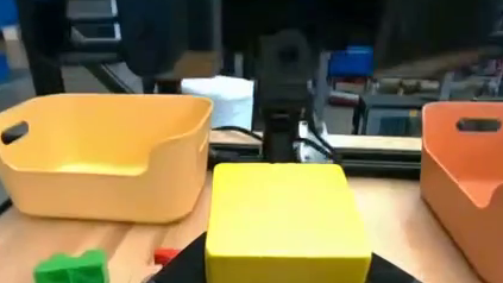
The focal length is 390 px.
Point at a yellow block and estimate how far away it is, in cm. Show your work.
Location: (287, 247)
Edges: (207, 278), (364, 278)
Apparent span = 364 - 207 = 157 px
Physical span ≈ 3.0 cm
Distance = focal length * physical span / apparent span = 390 * 3.0 / 157 = 7.5 cm
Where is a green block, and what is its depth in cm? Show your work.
Location: (70, 277)
Edges: (35, 280), (107, 270)
Apparent span = sqrt((107 - 35)^2 + (280 - 270)^2) = 73 px
Physical span ≈ 6.5 cm
Distance = focal length * physical span / apparent span = 390 * 6.5 / 73 = 34.7 cm
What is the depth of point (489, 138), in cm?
52.7
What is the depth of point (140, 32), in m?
0.12
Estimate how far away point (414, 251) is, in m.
0.42
